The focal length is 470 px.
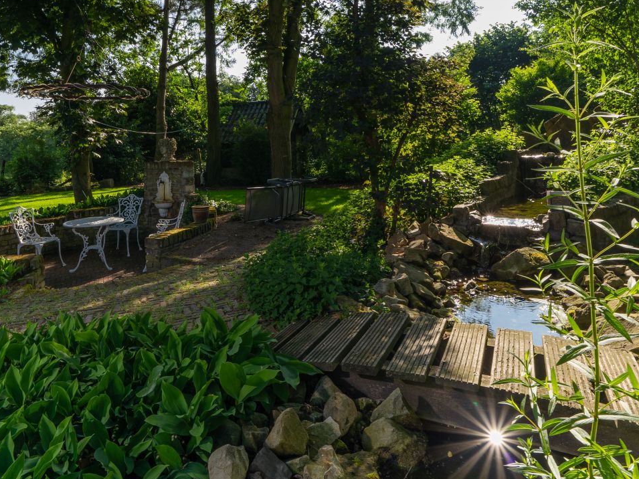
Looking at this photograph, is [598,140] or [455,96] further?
[455,96]

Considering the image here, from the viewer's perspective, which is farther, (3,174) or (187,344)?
(3,174)

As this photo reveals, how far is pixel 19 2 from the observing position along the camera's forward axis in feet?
37.6

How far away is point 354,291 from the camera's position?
4688mm

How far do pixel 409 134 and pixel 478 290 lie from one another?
9.42 feet

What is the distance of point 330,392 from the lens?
3.34m

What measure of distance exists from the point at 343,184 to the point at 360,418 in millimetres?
14418

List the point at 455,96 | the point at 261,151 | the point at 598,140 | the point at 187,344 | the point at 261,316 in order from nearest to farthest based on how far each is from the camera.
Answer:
the point at 598,140 < the point at 187,344 < the point at 261,316 < the point at 455,96 < the point at 261,151

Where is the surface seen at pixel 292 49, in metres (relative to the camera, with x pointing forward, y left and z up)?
(11.58, 0.71, 4.77)

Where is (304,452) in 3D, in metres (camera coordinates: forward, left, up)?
(2.85, 0.09, -1.24)

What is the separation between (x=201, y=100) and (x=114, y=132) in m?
12.7

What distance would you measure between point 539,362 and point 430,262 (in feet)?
10.7

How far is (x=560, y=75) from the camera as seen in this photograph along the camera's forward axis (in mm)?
24448

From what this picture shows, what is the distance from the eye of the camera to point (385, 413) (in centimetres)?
334

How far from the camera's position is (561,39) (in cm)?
146

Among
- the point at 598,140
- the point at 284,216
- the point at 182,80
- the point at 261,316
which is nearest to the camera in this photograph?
the point at 598,140

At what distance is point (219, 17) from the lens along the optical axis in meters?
15.1

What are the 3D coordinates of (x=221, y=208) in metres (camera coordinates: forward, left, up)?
(11.90, 2.50, 0.81)

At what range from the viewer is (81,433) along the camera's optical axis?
250 centimetres

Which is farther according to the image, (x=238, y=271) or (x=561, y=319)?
(x=238, y=271)

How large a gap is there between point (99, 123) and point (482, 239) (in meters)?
9.49

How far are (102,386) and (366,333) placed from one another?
78.7 inches

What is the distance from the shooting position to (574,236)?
6.81 m
